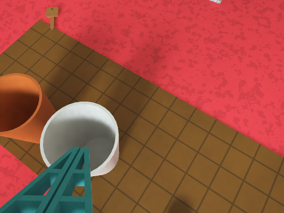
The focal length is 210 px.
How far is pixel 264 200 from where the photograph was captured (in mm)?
259

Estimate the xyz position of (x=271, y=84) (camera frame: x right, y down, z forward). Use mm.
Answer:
(201, -34, 325)

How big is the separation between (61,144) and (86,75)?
13.9 cm

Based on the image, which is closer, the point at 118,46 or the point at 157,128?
the point at 157,128

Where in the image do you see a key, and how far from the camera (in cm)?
(52, 14), 39.2 cm

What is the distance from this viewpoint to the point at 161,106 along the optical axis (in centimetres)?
31.4

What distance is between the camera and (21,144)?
29.7 centimetres

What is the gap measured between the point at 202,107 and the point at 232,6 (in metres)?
0.221

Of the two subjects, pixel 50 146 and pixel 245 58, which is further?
pixel 245 58

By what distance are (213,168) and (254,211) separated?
0.066 meters

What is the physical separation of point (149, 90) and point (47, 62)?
18.0cm

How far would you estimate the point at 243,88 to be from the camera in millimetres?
324

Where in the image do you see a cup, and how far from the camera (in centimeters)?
(82, 132), 26.8 centimeters

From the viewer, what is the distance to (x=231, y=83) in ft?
1.077

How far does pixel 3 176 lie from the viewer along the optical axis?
0.282 meters

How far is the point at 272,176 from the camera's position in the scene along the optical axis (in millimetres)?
271

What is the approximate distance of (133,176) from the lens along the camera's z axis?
27.5 centimetres

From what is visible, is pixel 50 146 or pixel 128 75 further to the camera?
pixel 128 75

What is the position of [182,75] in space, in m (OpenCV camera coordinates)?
(0.065, -0.049, 0.336)
